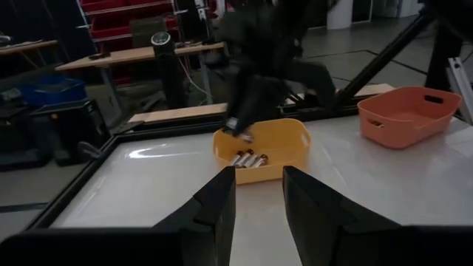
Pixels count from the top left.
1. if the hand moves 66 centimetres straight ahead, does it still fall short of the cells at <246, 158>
Nope
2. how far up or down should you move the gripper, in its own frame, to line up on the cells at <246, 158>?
Down by 12.6 centimetres
